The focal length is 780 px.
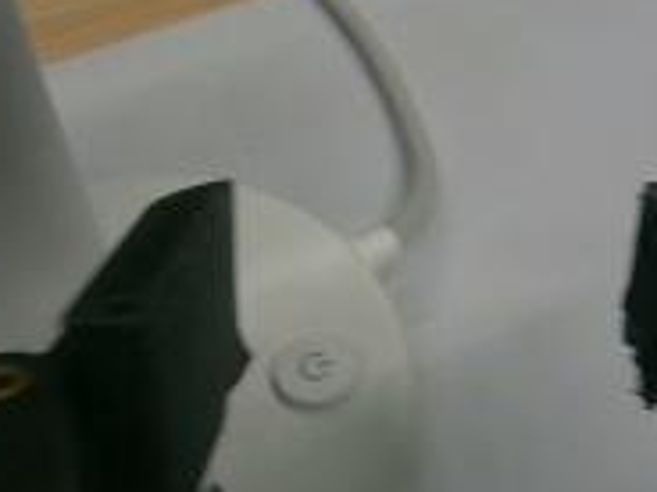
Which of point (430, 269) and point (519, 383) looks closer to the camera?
point (519, 383)

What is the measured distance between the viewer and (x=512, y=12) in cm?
26.5

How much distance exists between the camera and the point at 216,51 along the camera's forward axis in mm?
257

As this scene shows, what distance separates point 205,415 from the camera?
0.090 metres

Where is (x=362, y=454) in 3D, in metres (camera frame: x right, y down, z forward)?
(0.006, 0.035, 0.133)

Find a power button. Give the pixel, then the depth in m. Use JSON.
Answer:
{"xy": [316, 369], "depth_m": 0.142}

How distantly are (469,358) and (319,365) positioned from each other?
48 mm

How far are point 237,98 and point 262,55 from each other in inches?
0.90

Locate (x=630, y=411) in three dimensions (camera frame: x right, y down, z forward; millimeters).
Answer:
(65, 36, 166)

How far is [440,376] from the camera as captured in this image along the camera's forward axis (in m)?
0.174

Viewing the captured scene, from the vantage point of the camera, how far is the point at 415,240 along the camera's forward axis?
20.0 cm

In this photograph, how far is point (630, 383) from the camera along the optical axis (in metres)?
0.170

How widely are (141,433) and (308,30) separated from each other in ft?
0.682

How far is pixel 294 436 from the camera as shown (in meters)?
0.135

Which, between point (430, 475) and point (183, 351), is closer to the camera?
point (183, 351)

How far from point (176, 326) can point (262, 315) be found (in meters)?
0.073

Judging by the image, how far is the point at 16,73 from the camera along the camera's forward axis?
9.1 cm

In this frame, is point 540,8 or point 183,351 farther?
point 540,8
